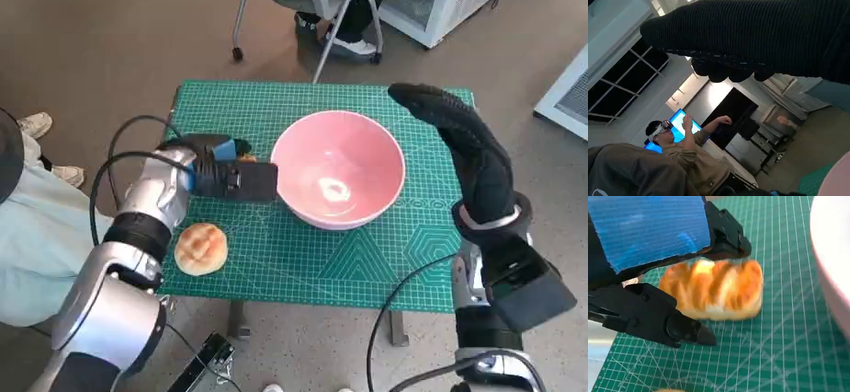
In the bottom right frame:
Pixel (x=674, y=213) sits 63 mm from the camera.
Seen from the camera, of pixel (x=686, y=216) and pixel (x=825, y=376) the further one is pixel (x=825, y=376).
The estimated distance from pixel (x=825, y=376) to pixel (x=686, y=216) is 151 mm.
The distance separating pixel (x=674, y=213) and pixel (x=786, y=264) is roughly 176 mm.
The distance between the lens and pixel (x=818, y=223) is 97 mm.
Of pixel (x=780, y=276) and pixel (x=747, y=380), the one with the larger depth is pixel (x=780, y=276).
